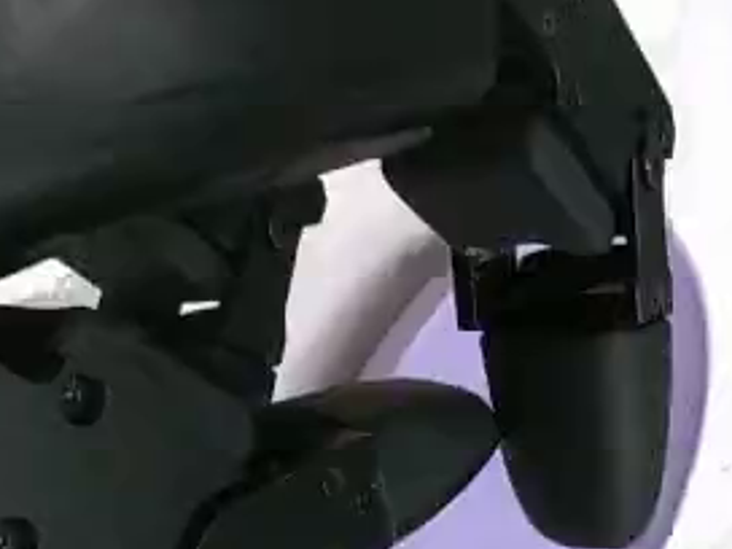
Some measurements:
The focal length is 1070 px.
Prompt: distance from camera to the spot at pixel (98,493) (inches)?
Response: It's 3.6 in away.

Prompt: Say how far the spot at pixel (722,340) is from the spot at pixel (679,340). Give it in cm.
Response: Roughly 9.2 cm in a straight line.

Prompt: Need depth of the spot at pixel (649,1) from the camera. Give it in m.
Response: It's about 0.359 m away.

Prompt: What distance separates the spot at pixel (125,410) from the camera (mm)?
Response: Around 93 mm.

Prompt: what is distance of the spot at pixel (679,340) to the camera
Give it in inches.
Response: Roughly 14.9 in.

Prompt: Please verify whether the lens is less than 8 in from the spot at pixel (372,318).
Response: no

